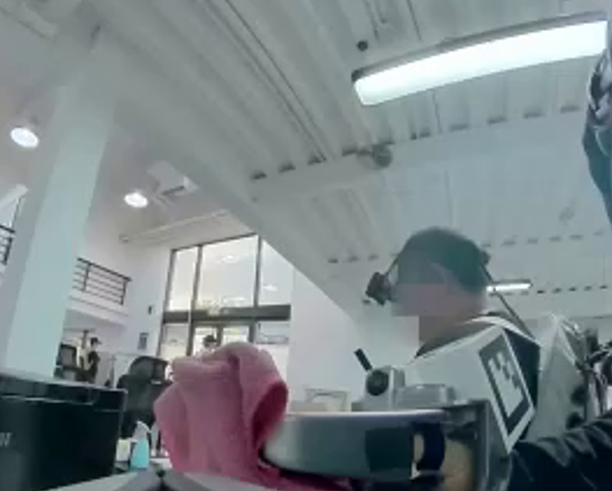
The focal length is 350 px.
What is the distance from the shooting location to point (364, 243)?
4.05 meters

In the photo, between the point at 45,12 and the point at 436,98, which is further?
the point at 436,98

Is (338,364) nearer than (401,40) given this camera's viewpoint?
No

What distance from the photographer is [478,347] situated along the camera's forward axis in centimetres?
20.8

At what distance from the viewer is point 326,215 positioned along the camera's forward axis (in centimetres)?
351.0

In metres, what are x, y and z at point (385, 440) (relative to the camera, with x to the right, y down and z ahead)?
(0.041, 0.086, 0.155)

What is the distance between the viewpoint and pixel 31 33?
120.0 cm

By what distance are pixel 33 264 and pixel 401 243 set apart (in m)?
3.62

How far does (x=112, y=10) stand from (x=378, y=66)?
1.29m

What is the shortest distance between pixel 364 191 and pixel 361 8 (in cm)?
165.5

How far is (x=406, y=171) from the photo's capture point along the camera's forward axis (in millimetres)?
2543

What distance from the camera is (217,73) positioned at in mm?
1960

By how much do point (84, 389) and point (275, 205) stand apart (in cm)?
283.1

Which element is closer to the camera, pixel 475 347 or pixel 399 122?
pixel 475 347

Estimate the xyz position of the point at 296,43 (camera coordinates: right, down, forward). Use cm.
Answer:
(1.3, -105.6, 182.5)

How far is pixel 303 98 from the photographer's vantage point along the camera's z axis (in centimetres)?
219.2

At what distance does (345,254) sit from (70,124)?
3422 millimetres

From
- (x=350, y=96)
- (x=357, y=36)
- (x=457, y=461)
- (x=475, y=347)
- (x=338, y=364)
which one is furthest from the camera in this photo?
(x=338, y=364)

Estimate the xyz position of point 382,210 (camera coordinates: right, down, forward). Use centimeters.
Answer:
(69.9, -31.7, 343.6)

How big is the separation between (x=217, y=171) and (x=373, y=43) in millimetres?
1273

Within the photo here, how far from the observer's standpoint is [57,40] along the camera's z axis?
1314 millimetres

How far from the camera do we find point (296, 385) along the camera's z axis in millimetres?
5819

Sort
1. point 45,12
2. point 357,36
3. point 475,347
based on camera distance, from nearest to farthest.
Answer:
point 475,347 → point 45,12 → point 357,36
